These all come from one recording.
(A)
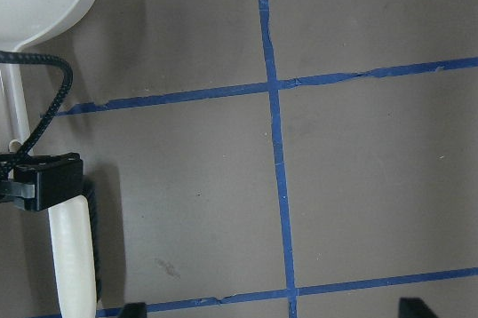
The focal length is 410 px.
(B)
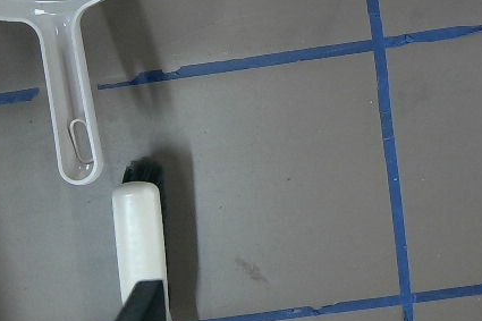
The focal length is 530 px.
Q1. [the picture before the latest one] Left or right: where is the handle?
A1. Left.

